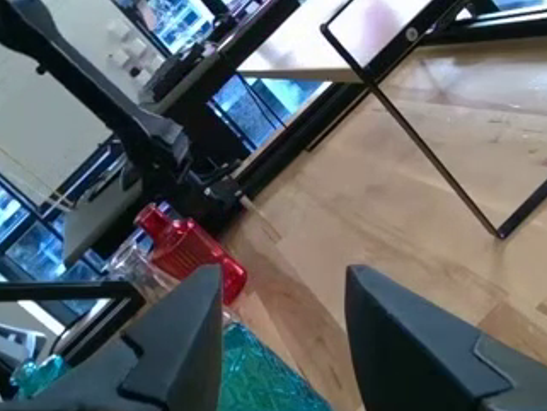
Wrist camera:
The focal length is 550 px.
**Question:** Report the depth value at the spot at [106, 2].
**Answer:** ~3.118 m

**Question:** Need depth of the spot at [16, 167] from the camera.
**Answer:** ~3.298 m

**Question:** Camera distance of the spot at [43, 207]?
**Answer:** ~3.382 m

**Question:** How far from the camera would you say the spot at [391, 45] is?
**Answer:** ~0.319 m

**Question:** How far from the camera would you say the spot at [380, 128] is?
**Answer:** ~0.640 m

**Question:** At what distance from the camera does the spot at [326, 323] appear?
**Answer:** ~0.437 m

